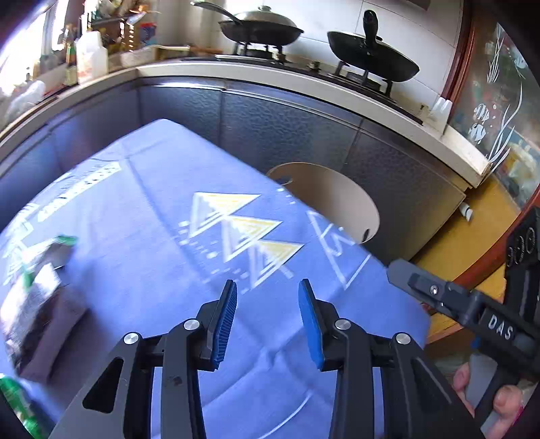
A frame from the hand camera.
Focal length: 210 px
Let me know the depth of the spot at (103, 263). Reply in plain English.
16.7 centimetres, roughly.

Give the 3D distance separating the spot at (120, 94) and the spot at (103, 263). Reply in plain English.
~67.8 centimetres

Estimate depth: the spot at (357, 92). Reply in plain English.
Depth: 38.4 centimetres.

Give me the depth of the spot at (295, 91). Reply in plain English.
I'd estimate 39.6 centimetres.

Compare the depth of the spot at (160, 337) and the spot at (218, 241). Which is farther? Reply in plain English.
Farther: the spot at (218, 241)

